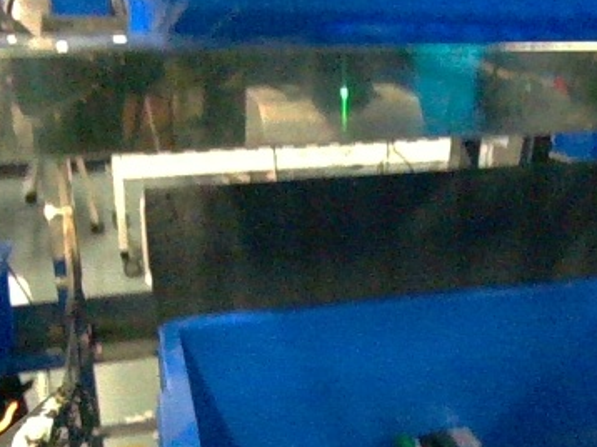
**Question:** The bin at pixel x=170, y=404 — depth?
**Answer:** Depth: 43.0 centimetres.

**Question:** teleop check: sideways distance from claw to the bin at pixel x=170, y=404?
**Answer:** About 10.0 centimetres to the left, I think.

